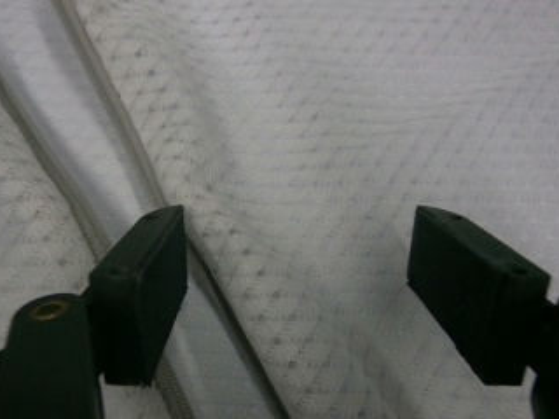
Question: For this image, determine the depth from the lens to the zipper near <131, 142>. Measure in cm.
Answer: The camera is 11.2 cm from the zipper near <131, 142>.

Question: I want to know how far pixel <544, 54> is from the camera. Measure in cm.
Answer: The camera is 12.7 cm from pixel <544, 54>.

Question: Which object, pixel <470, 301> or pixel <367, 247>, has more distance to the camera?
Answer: Pixel <367, 247> is further away.

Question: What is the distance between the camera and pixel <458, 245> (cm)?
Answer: About 7.4 cm from the camera.

